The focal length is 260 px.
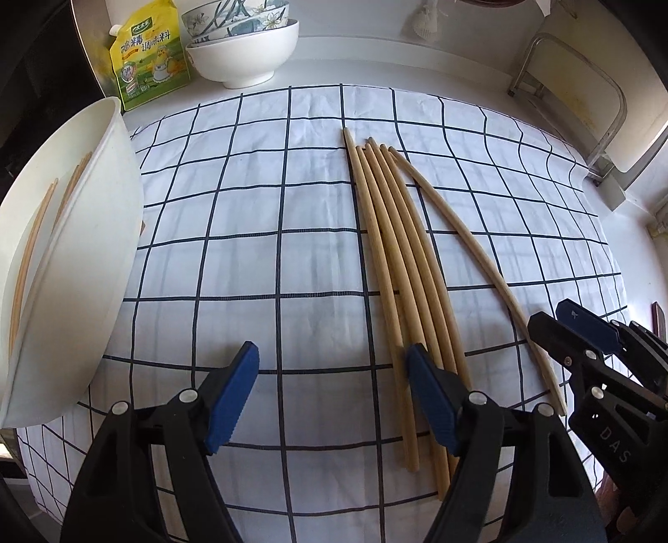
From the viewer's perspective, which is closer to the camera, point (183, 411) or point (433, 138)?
point (183, 411)

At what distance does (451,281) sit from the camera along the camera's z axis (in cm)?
14.0

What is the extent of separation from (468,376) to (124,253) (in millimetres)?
206

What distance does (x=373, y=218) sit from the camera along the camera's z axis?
0.149m

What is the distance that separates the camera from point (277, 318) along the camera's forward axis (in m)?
0.127

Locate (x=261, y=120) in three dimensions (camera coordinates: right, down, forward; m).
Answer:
(-0.063, -0.138, 0.184)

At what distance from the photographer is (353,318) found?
0.129m

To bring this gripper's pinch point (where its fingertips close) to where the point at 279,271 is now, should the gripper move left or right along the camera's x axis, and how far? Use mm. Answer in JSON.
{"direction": "left", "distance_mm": 29}

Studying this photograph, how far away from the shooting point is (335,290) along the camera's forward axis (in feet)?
0.440

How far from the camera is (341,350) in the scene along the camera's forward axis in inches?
4.82

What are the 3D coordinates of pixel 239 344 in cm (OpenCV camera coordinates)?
(-4.8, 3.3, 12.1)

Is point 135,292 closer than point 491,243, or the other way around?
point 135,292

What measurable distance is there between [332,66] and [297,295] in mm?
327

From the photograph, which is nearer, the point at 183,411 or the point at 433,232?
the point at 183,411

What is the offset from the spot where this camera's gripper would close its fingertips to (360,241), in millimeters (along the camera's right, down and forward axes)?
(16, -57, 16)

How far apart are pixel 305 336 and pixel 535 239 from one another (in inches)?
7.45

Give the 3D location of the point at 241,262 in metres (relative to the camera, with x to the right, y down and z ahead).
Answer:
(-0.052, -0.010, 0.138)

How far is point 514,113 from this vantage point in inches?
10.11

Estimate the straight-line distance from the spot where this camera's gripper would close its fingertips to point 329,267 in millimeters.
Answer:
42

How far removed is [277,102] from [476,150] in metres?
0.189

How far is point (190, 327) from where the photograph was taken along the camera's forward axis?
0.402 ft

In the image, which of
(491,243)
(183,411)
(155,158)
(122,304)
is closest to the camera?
(183,411)

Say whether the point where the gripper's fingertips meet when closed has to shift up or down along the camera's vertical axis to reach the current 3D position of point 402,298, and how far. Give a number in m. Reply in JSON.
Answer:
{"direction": "up", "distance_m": 0.025}

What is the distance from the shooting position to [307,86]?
7.29 inches

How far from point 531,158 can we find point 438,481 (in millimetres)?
305

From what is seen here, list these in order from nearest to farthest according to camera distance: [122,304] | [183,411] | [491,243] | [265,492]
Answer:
[183,411] < [265,492] < [122,304] < [491,243]

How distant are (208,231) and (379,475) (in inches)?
6.71
